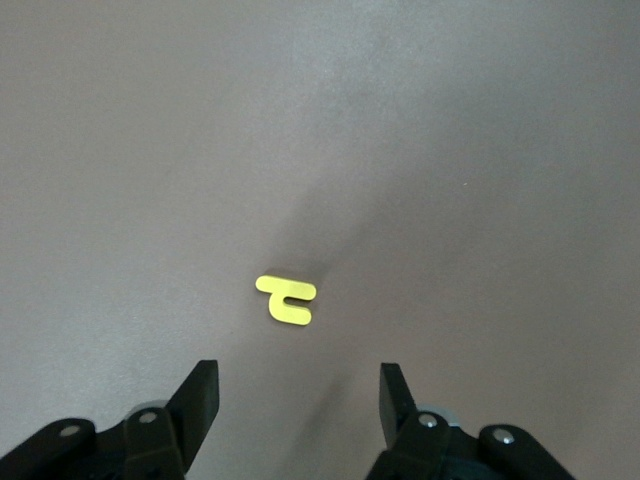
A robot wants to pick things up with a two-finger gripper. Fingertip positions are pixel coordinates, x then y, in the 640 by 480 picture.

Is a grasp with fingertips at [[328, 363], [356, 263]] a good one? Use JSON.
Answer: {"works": false, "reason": "misses"}

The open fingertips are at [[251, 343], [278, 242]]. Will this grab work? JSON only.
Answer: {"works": true}

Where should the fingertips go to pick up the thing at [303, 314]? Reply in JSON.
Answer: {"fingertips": [[275, 336], [292, 259]]}

